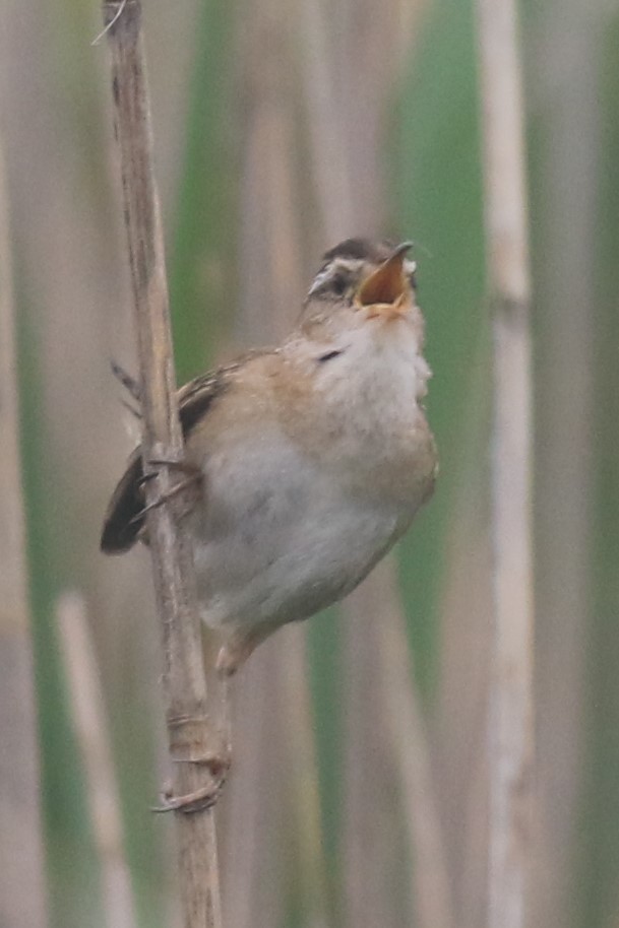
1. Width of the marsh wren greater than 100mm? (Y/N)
N
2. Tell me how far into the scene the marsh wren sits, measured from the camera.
About 464mm.
